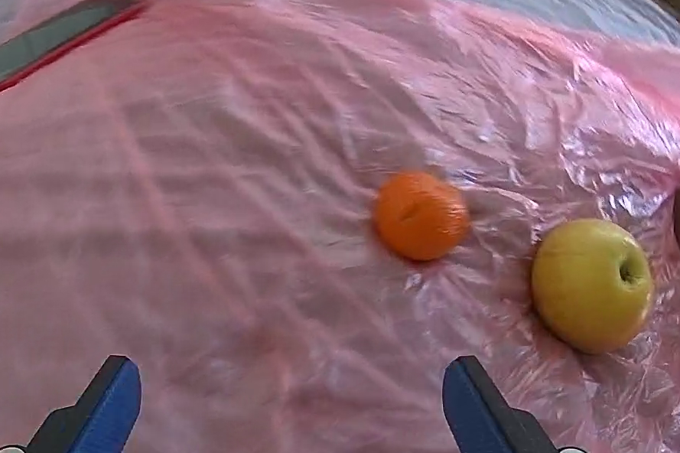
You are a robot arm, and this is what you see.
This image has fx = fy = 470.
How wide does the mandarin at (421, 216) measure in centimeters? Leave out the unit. 4.6
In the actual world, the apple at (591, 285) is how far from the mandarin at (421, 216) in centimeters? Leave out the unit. 9.4
